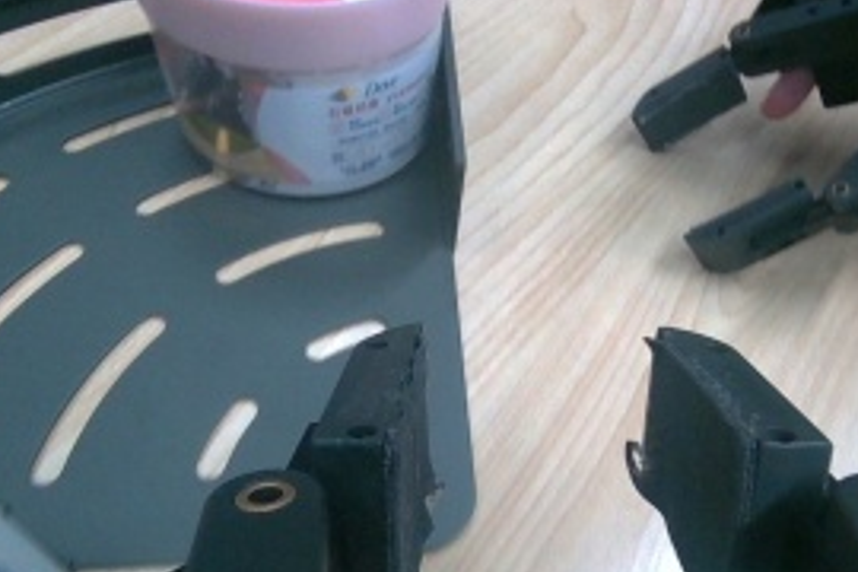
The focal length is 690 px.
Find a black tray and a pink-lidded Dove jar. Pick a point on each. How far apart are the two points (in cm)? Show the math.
Black tray: at (119, 265), depth ≈ 21.3 cm
Pink-lidded Dove jar: at (297, 58), depth ≈ 18.9 cm
Difference across the image ≈ 8.2 cm
Depth difference = 21.3 − 18.9 = 2.4 cm
Distance = √(difference across the image² + depth difference²) = √(8.2² + 2.4²) = 8.5 cm
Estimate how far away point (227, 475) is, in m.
0.18
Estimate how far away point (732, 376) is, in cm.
8.8
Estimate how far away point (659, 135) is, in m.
0.27
